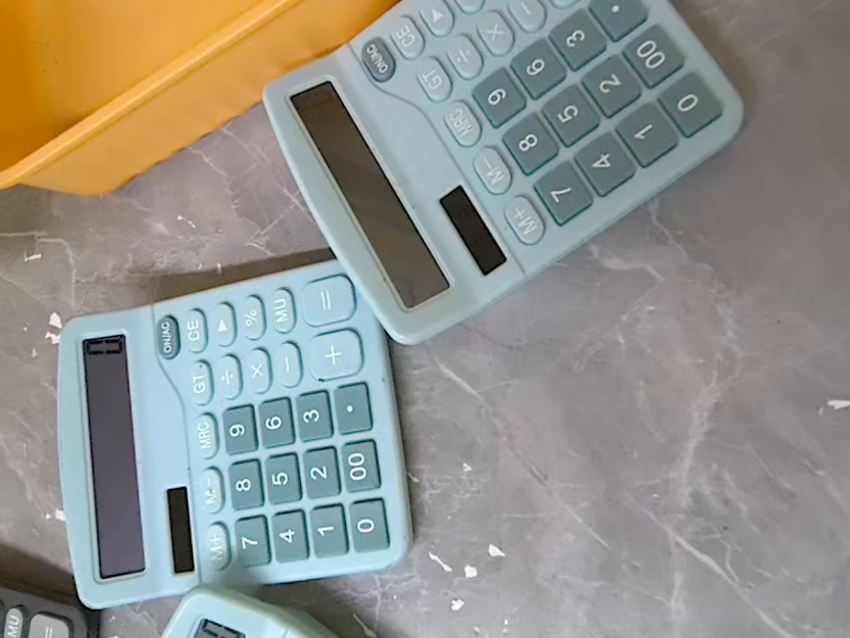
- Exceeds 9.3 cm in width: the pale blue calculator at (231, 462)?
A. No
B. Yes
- B.
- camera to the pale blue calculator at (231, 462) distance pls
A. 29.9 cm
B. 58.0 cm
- A.
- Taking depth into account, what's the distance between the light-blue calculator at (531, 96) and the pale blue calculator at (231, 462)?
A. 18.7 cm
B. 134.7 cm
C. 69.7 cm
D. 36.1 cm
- A.
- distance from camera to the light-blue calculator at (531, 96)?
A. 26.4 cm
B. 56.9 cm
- A.
